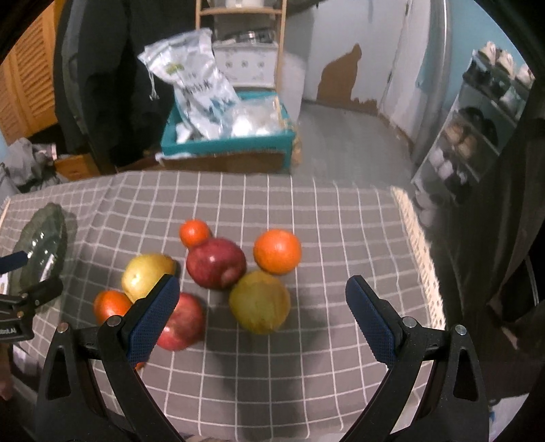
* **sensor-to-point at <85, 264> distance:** 9.6 in.
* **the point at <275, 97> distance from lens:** 17.3 in.
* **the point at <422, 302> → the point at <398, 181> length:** 38.2 in.
